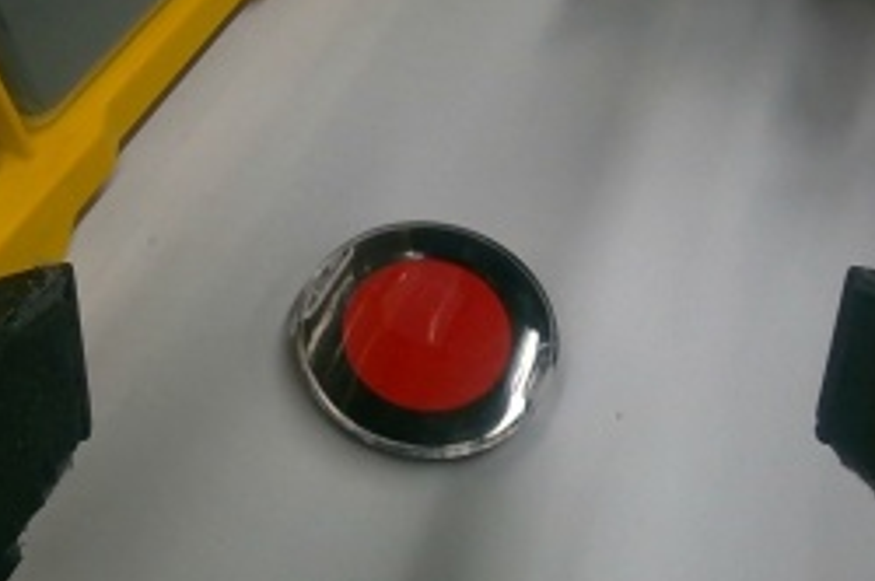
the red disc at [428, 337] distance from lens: 0.18 meters
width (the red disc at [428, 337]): 0.04 meters
